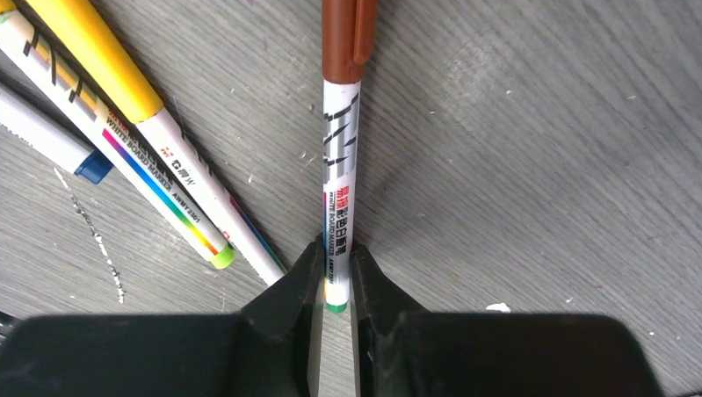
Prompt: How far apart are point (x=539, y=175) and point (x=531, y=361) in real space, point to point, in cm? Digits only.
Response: 10.2

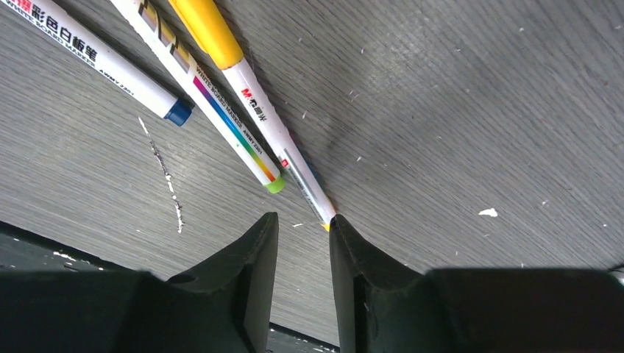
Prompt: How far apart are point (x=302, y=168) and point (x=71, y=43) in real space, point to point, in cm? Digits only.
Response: 9.8

